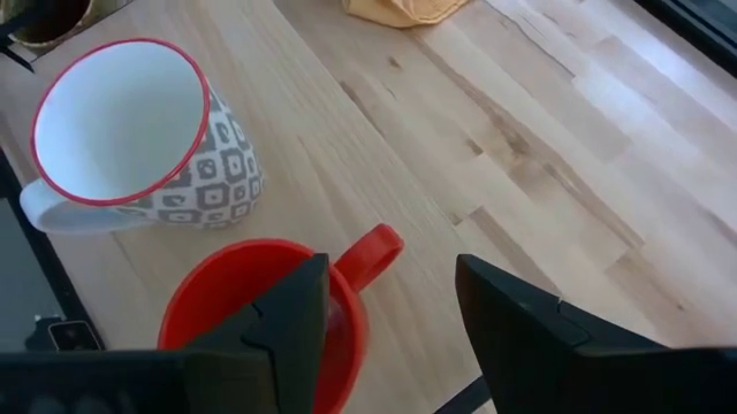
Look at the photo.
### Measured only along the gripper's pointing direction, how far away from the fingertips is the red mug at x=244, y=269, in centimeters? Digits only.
6.5

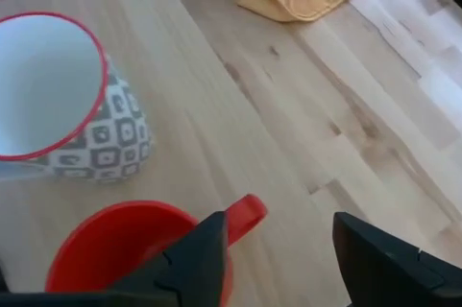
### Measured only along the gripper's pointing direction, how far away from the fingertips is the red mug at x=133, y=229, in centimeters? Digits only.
6.6

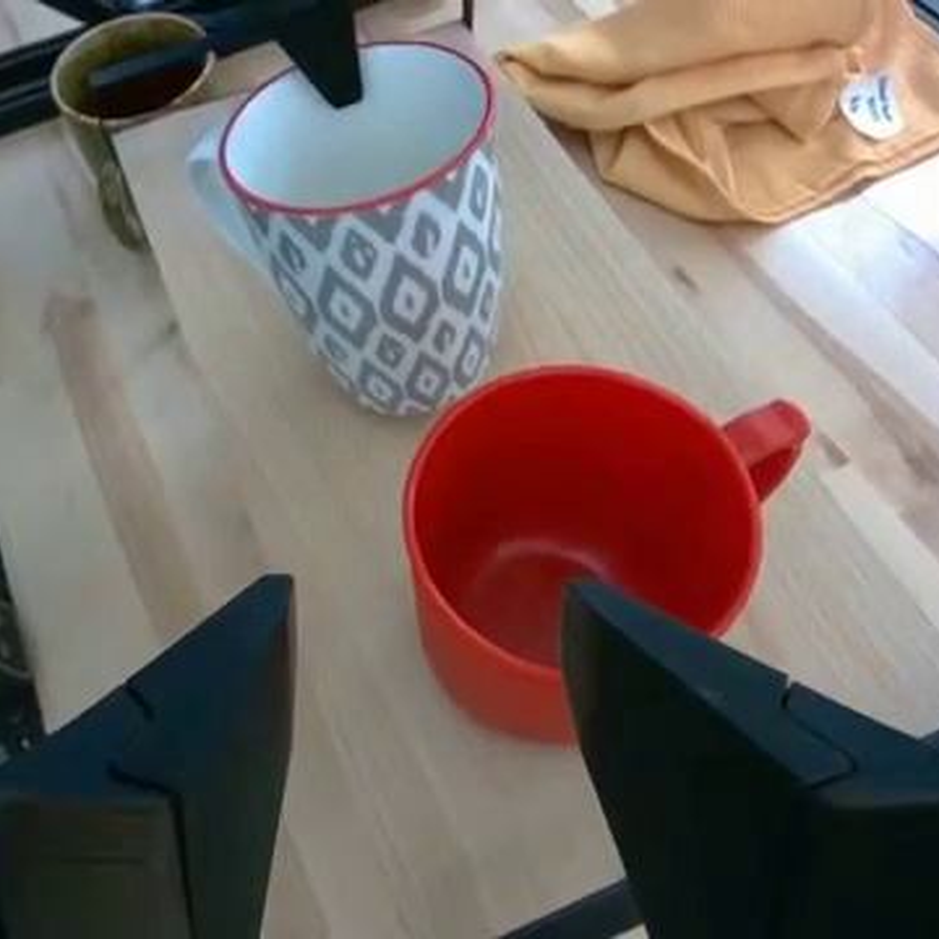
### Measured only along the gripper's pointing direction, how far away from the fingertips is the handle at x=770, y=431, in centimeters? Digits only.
12.2

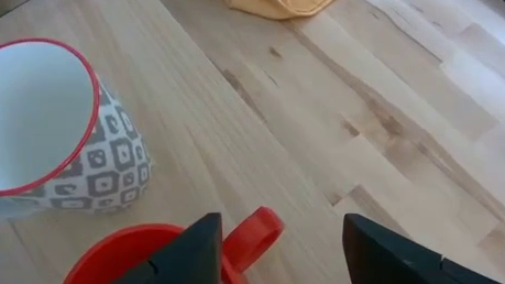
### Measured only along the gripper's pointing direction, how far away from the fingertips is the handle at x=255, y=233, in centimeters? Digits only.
5.8

